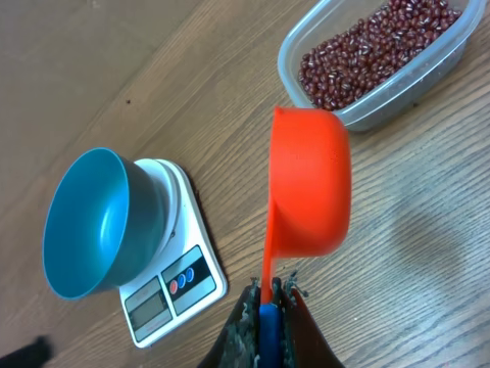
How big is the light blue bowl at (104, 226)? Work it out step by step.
Actual size: about 16.0 cm
Edges: (66, 298), (134, 163)
Apparent size = sqrt((134 - 66)^2 + (298 - 163)^2) = 151 px
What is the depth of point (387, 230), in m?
0.290
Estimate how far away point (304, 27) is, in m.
0.301
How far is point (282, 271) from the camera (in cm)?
33.5
